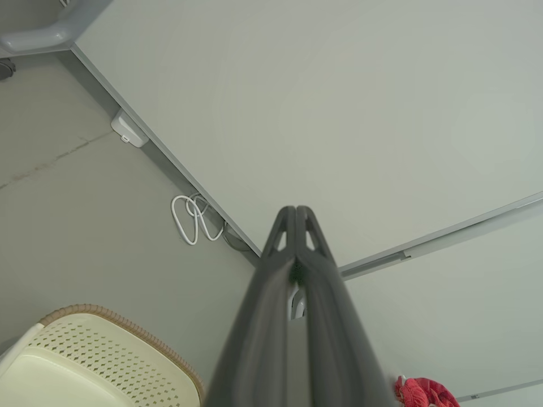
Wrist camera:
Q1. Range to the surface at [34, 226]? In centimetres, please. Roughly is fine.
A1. approx. 53 centimetres

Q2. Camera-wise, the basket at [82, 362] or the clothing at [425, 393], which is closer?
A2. the basket

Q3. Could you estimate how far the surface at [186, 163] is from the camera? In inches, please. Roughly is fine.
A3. approx. 32 inches

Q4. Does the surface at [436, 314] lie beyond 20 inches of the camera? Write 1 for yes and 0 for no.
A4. 1

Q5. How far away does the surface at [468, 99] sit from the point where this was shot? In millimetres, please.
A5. approx. 596 millimetres

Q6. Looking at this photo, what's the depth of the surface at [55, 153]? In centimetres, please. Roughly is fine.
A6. approx. 61 centimetres

